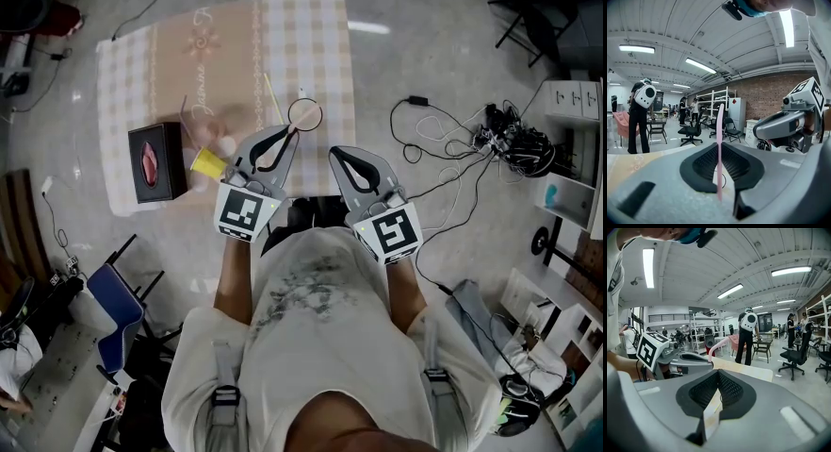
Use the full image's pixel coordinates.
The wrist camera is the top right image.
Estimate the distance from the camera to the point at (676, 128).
Estimated at 2.95 m.

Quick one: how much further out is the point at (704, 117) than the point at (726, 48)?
I'd say 1.87 m.

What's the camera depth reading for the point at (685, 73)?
3.20 m from the camera.

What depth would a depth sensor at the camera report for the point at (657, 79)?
That's 3.67 m.

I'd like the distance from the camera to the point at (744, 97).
2.90 m, roughly.

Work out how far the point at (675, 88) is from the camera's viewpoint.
The camera is 5.09 m from the point at (675, 88).

